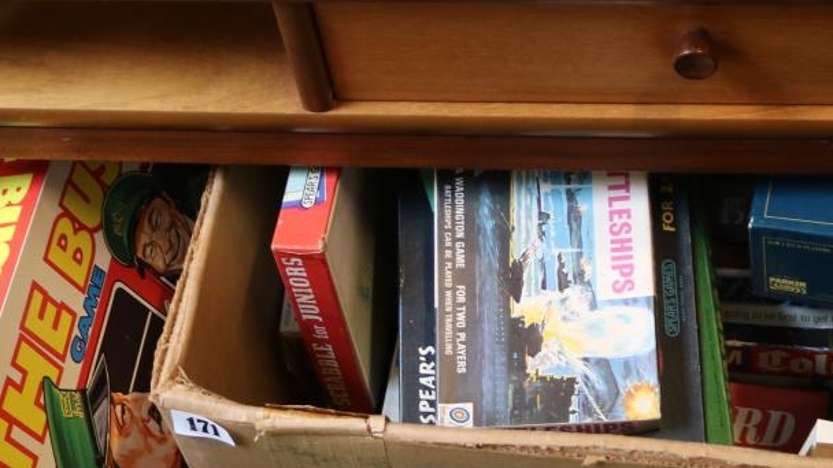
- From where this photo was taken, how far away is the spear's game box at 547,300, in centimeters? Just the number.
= 128
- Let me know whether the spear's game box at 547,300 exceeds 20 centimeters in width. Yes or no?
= no
